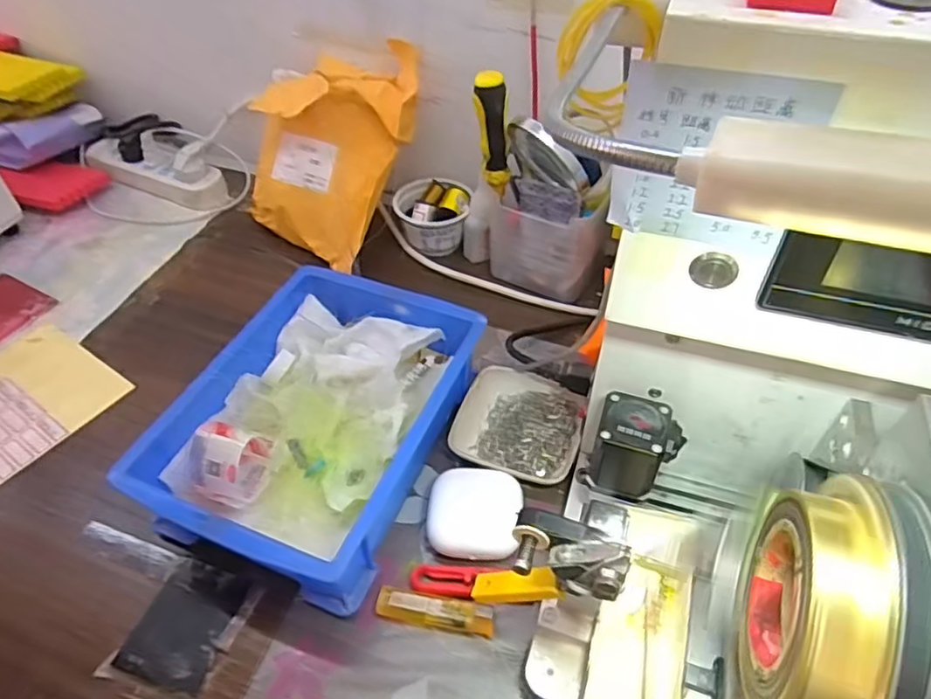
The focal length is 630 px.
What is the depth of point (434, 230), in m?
0.648
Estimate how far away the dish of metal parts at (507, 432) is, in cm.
51.1
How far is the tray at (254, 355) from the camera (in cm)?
48.9
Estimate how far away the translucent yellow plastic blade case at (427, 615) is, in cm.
41.9
